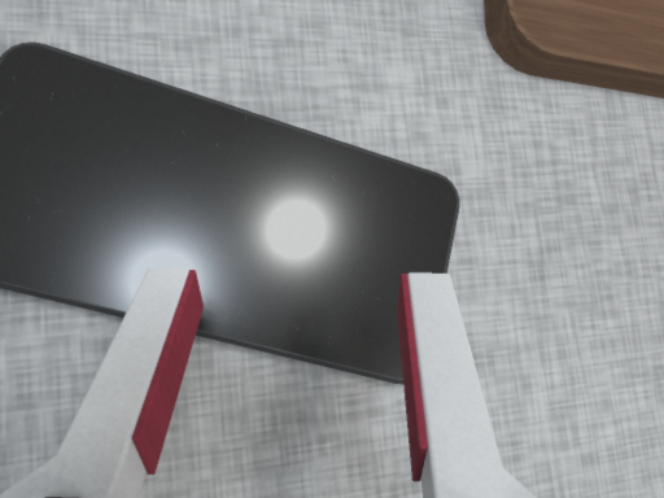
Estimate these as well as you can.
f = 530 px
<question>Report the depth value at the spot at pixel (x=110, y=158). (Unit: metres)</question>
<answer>Estimated at 0.168 m.</answer>
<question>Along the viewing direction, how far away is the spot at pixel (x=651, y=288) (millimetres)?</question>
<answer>219 mm or so.</answer>
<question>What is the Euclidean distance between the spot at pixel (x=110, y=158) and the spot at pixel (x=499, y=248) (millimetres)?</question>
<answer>Roughly 142 mm.</answer>
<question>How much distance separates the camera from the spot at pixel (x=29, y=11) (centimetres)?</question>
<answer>Looks like 17.8 cm.</answer>
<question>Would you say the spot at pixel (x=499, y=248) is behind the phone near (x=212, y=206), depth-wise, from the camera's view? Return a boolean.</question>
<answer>True</answer>
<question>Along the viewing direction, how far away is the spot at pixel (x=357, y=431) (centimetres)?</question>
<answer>That's 18.2 cm.</answer>
